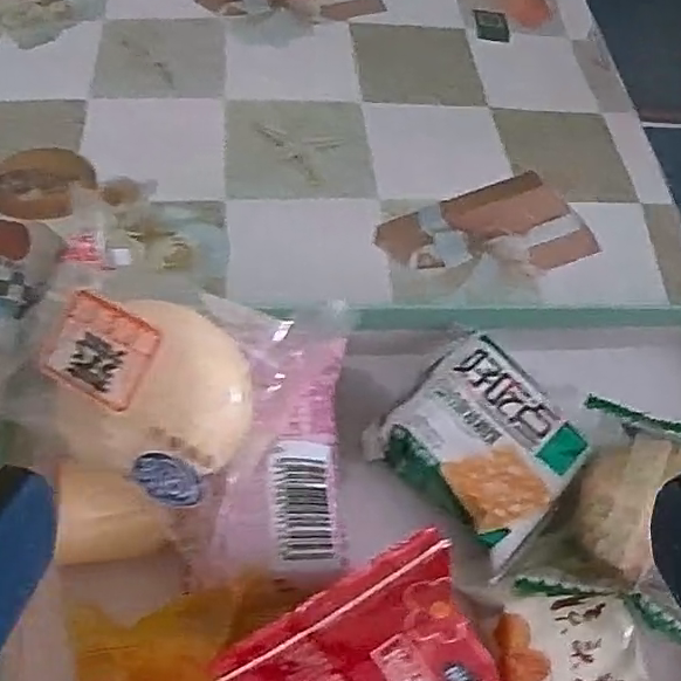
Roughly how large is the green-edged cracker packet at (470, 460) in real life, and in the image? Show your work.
Real size ≈ 5.5 cm
Opposite edges: (431, 503), (540, 388)
Size in pixels = √((540 - 431)² + (503 - 388)²) = 158 px
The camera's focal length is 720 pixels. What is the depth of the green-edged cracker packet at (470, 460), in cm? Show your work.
Depth = focal length × real size / size in pixels = 720 × 5.5 / 158 = 25.1 cm
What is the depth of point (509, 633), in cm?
20.3
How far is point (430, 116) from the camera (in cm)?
34.6
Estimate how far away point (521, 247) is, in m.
0.31
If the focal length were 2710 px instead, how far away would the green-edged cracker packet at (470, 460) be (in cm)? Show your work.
Depth = focal length × real size / size in pixels = 2710 × 5.5 / 158 = 94.3 cm
